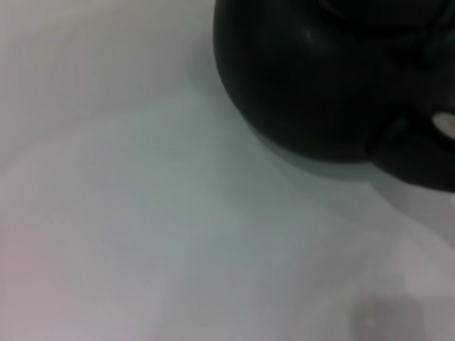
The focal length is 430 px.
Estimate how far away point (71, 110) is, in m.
0.23
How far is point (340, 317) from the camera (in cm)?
20.4
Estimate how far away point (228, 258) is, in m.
0.21
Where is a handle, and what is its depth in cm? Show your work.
Pixel: (414, 148)
Endpoints: (412, 112), (412, 184)
Size in the image = 184 - 112 = 72 px
Physical size: about 2.9 cm
Distance from the camera = focal length * physical size / size in the image = 430 * 2.9 / 72 = 17.3 cm
